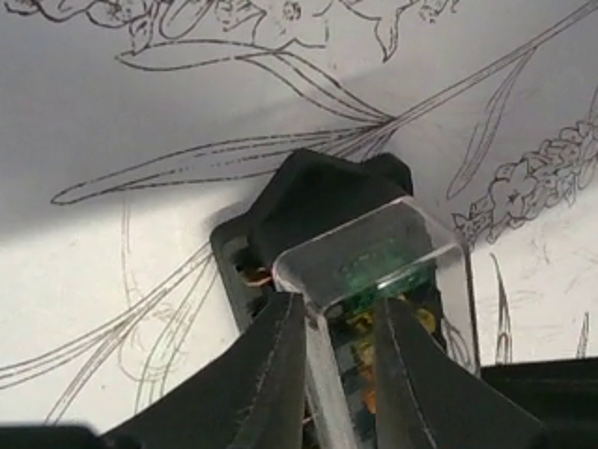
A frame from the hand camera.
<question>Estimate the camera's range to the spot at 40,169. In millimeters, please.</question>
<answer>151 millimeters</answer>
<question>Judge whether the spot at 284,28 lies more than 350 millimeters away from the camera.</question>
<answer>no</answer>
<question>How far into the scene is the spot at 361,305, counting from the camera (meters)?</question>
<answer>0.156 meters</answer>
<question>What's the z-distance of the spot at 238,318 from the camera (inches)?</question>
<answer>7.1 inches</answer>
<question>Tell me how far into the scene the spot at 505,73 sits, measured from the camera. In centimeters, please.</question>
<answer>19.4 centimeters</answer>
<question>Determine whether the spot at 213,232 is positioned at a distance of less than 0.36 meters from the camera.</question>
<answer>yes</answer>
